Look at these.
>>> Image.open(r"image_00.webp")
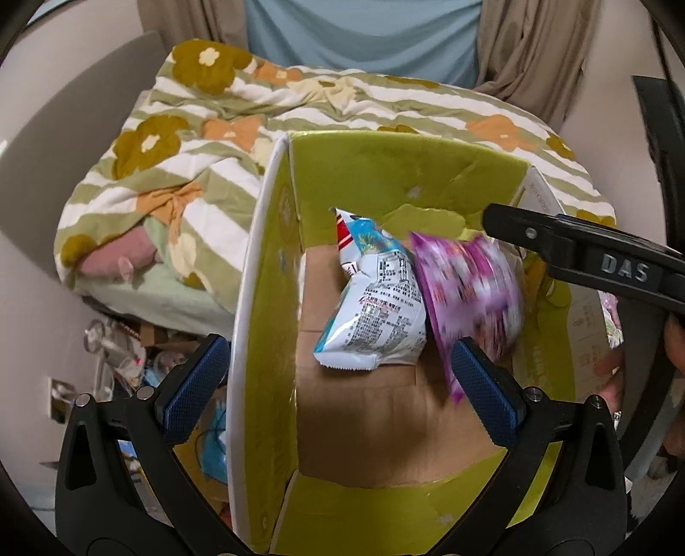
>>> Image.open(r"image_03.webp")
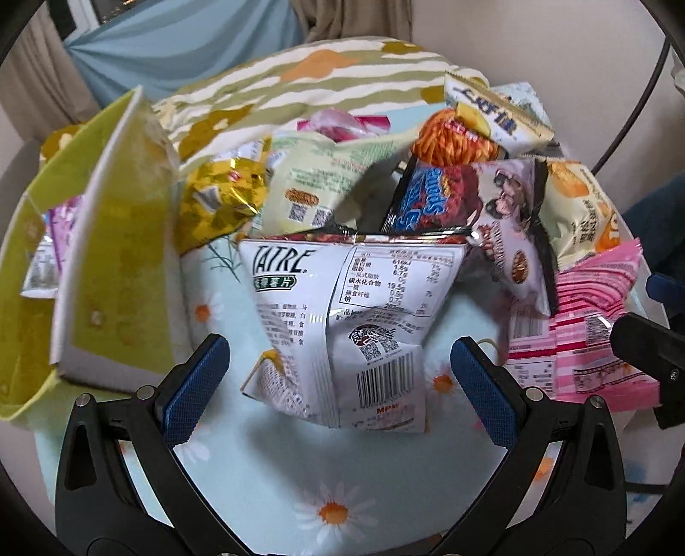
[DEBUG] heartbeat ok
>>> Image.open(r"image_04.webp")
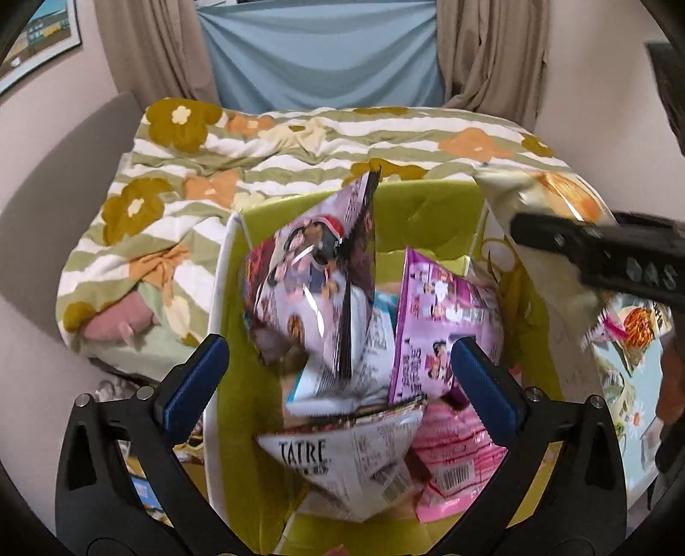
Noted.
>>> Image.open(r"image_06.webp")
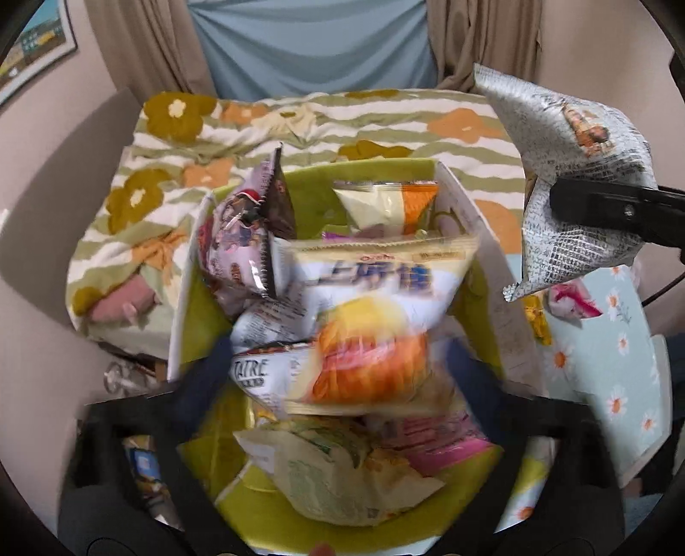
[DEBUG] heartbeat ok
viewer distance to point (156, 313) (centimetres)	55.7
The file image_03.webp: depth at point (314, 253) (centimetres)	11.2
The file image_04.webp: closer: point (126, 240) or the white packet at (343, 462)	white packet at (343, 462)
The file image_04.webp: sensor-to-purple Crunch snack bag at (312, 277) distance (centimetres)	12.0
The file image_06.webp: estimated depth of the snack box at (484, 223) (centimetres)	19.6
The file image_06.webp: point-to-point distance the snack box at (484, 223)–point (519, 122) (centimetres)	12.8
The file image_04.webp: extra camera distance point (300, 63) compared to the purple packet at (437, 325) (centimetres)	85.3
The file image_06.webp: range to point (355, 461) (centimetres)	11.8
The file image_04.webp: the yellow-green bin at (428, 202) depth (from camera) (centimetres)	23.6
